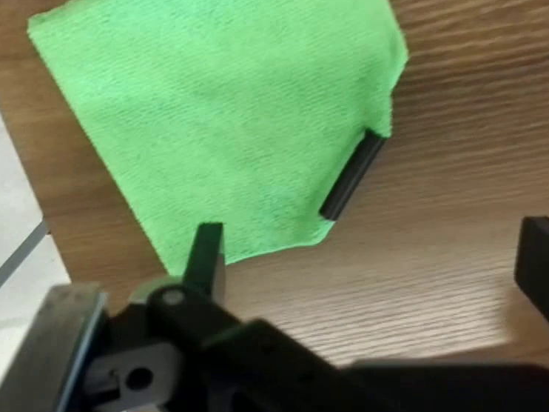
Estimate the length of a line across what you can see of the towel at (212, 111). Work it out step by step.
Actual span ≈ 16.1 cm
Edge pixels: (104, 163), (397, 23)
Span in pixels = sqrt((397 - 104)^2 + (163 - 23)^2) = 325 px
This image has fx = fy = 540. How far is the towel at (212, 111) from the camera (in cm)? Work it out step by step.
Depth = focal length * actual span / span in pixels = 540 * 16.1 / 325 = 26.8 cm
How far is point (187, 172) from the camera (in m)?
0.28
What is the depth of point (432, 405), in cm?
8.5
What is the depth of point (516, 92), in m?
0.27
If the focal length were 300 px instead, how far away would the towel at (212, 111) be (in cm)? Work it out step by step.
Depth = focal length * actual span / span in pixels = 300 * 16.1 / 325 = 14.9 cm
